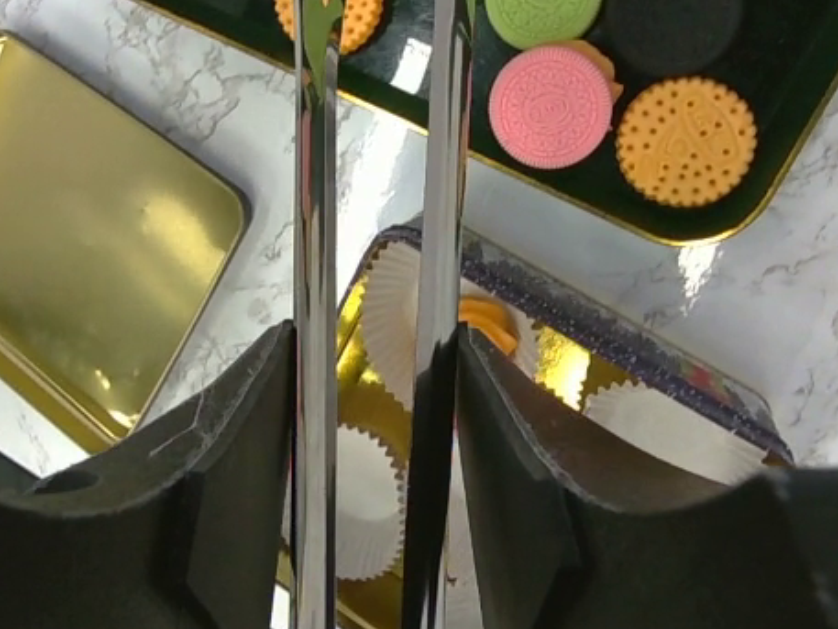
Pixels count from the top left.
For someone facing the lens head-on, which arm, right or left, would have to reach across their body to touch the orange swirl cookie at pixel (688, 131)? right
For someone facing the lens head-on, which arm, left or right, would have to reach across their body to touch the orange swirl cookie? right
